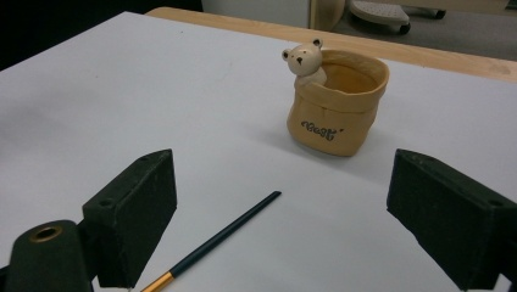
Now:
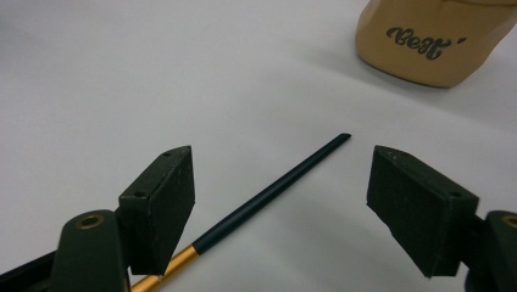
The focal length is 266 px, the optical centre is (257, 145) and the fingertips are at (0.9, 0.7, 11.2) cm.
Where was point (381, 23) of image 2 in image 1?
[297, 118]
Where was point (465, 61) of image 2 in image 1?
[350, 141]
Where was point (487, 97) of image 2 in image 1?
[374, 163]
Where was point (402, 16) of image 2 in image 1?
[306, 115]
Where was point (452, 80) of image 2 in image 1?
[349, 152]
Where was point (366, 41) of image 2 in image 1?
[292, 127]
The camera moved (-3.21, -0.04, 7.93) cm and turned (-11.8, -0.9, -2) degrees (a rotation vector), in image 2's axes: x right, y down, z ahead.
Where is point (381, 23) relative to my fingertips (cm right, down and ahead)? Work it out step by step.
Same point in image 1: (297, 118)
Lens distortion: small
Without the rotation = (297, 118) rotated by (11.8, 0.9, 2) degrees = (305, 62)
Disparity in x = 305 - 381 = -76 px
Pixels from centre = 305 - 257 = 48 px
Depth = (focal length * move right - pixels from centre * move ahead) / disparity = (266 * (-3.21) - 48 * 7.93) / (-76) = (-853.86 - 380.64) / (-76) = -1234.5 / (-76) = 16.2 cm
Right of the camera = (x - centre x) * depth / focal length = (381 - 257) * 16.2 / 266 = 7.6 cm
Down from the camera = (y - centre y) * depth / focal length = (23 - 145) * 16.2 / 266 = -7.4 cm
From the fingertips = (right, down, depth) - fingertips = (7.6, -7.4, 16.2) - (0.9, 0.7, 11.2) = (6.7, -8.1, 5.0) cm
Between the fingers? no
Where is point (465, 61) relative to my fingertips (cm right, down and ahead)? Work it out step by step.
Same point in image 1: (350, 141)
Lens distortion: small
Without the rotation = (350, 141) rotated by (11.8, 0.9, 2) degrees = (358, 89)
Disparity in x = 358 - 465 = -107 px
Pixels from centre = 358 - 257 = 101 px
Depth = (focal length * move right - pixels from centre * move ahead) / disparity = (266 * (-3.21) - 101 * 7.93) / (-107) = (-853.86 - 800.93) / (-107) = -1654.79 / (-107) = 15.5 cm
Right of the camera = (x - centre x) * depth / focal length = (465 - 257) * 15.5 / 266 = 12.1 cm
Down from the camera = (y - centre y) * depth / focal length = (61 - 145) * 15.5 / 266 = -4.9 cm
From the fingertips = (right, down, depth) - fingertips = (12.1, -4.9, 15.5) - (0.9, 0.7, 11.2) = (11.2, -5.6, 4.3) cm
Between the fingers? no
